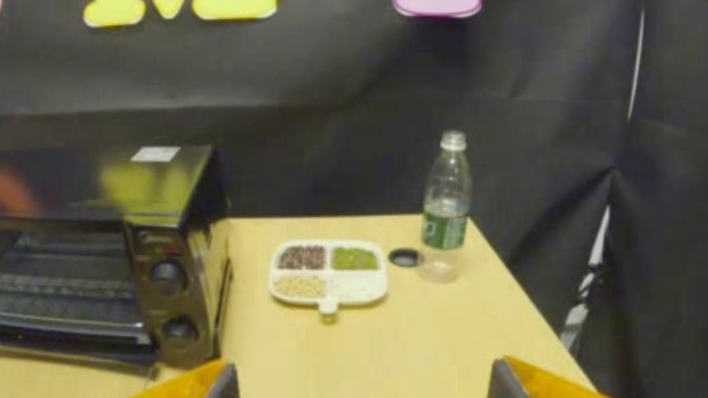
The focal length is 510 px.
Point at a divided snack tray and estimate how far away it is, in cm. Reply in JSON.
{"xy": [317, 271], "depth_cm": 64.7}
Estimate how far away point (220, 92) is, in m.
0.88
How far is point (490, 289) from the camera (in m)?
0.63
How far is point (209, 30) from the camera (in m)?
0.85
